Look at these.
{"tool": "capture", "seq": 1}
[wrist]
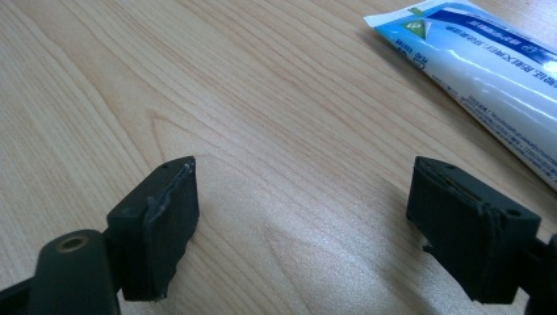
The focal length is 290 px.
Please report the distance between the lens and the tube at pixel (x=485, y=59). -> Roughly 112 mm.
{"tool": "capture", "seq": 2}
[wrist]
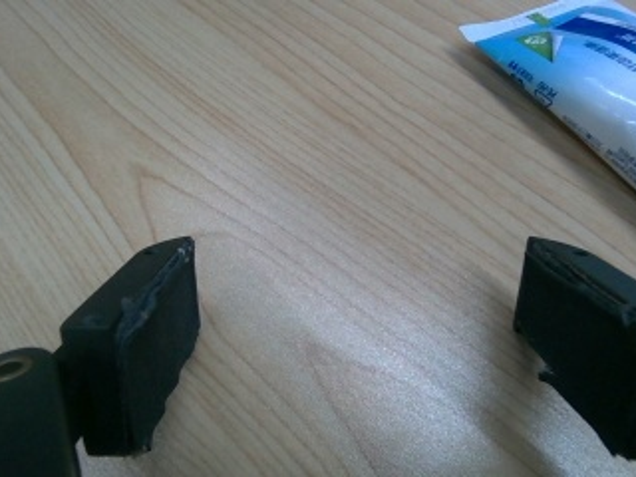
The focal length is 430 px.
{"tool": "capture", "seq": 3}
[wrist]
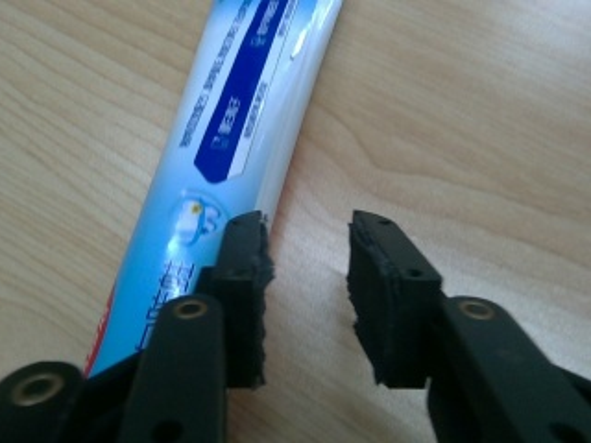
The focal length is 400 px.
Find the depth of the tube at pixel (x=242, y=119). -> Around 122 mm.
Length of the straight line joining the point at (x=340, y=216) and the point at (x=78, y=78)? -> It's about 131 mm.
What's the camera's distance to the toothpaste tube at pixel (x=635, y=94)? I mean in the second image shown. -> Roughly 112 mm.
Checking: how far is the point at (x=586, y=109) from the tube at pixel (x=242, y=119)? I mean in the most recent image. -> Estimated: 126 mm.
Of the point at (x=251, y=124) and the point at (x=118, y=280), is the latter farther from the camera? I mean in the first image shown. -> no
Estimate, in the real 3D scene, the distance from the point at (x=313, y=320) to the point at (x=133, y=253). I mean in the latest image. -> That's roughly 58 mm.
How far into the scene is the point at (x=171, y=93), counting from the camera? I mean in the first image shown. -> 132 mm or so.
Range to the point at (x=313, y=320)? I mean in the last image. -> Approximately 128 mm.
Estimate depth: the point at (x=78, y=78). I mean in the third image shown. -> 171 mm, roughly.
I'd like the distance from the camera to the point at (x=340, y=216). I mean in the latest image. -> 140 mm.
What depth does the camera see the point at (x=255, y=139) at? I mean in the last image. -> It's 120 mm away.
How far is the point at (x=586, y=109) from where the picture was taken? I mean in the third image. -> The camera is 152 mm from the point at (x=586, y=109).
